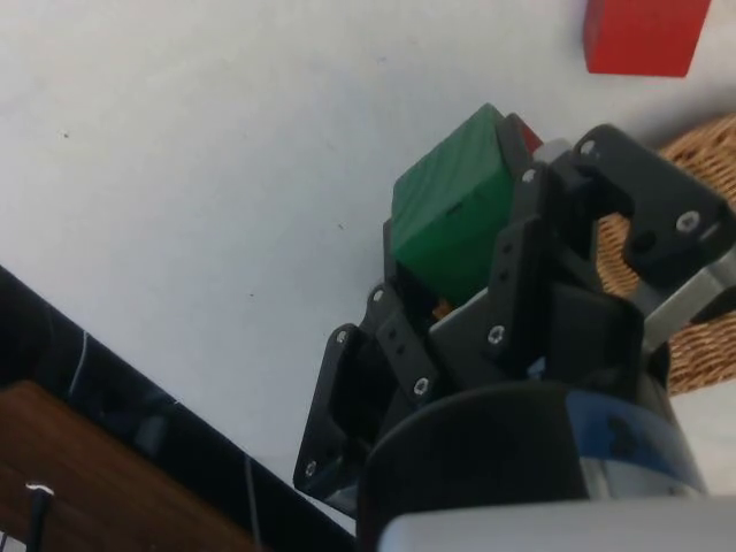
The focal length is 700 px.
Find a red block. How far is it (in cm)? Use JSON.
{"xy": [643, 35], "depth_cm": 34.6}
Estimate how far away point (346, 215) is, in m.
0.514
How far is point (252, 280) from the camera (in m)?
0.575
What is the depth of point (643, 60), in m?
0.356
